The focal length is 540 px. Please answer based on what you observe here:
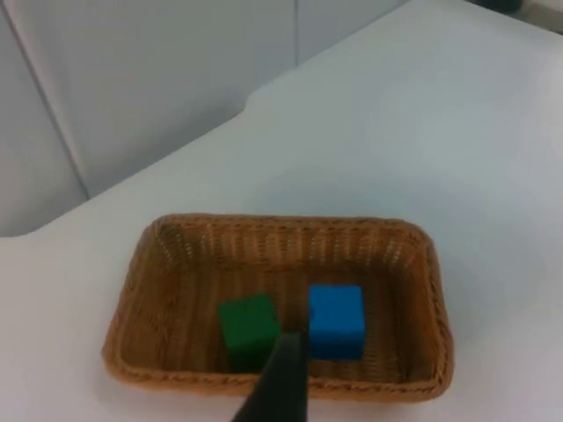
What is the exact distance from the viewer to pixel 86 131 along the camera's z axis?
66.5 centimetres

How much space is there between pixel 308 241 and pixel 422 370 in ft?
0.57

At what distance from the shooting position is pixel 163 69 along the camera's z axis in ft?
2.29

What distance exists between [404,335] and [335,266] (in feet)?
0.34

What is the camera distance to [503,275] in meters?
0.59

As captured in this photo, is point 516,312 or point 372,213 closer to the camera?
point 516,312

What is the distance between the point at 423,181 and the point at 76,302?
1.436 ft

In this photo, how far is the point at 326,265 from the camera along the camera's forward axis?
22.79 inches

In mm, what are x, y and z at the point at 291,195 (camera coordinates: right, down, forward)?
(8, -32, 683)

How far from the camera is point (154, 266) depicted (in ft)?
1.78

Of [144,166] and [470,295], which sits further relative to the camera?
[144,166]

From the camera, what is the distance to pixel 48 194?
0.67 metres

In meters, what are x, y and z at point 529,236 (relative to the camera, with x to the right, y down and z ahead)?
(0.280, 0.017, 0.624)

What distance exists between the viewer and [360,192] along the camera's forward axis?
0.68 metres

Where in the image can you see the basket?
(281, 221)

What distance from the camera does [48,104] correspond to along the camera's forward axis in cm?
61.0

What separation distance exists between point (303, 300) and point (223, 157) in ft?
0.88

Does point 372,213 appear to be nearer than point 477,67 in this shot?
Yes
